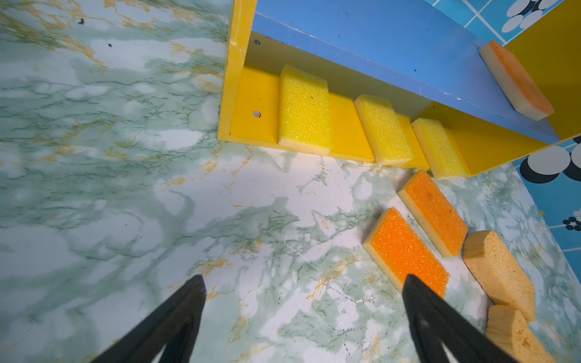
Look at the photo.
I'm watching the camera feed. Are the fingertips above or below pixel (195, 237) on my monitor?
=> Below
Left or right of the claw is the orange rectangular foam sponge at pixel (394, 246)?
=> Right
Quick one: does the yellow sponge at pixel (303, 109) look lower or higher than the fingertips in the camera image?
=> Higher
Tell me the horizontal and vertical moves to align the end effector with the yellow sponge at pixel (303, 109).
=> Right 0.2 inches and up 1.4 inches
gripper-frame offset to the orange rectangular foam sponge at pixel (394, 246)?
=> Right 4.8 inches, down 4.4 inches and forward 5.1 inches
